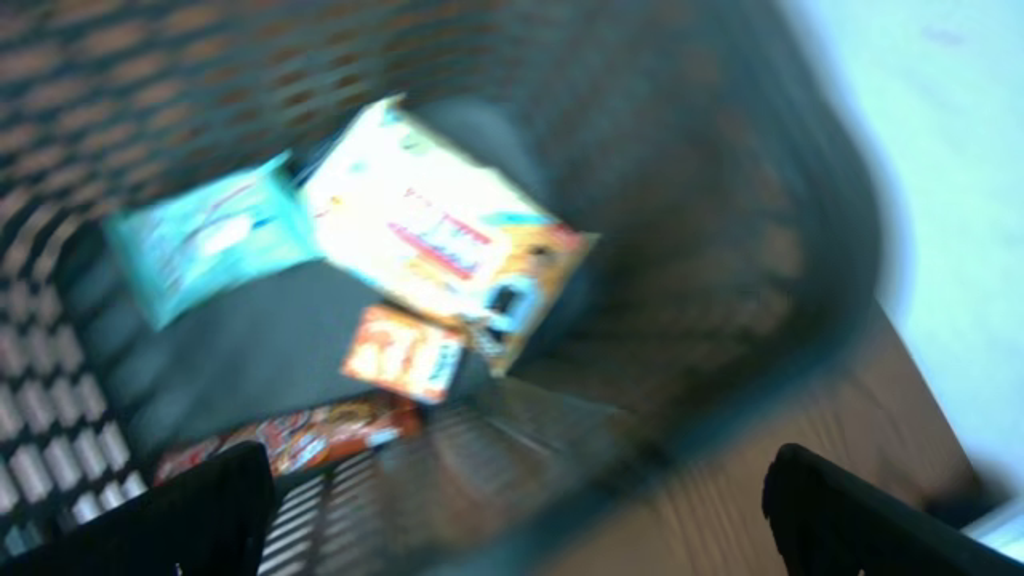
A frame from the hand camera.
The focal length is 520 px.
Operator: will need to grip the mint-green pack, how wide is it
Report lengths in centimeters. Leave out the unit.
Robot: 7.5
Operator: Can I get the width of the orange packet located at (407, 351) in centimeters? Leave out the unit.
Robot: 5.4
Operator: If I'm looking through this camera, how far away is the mint-green pack in centimeters? Leave out the unit.
Robot: 36.2
Operator: What is the real-world size of the mint-green pack at its longest in centimeters? Leave out the unit.
Robot: 12.3
Operator: What's the physical length of the orange packet located at (407, 351) in centimeters? Leave out the unit.
Robot: 7.7
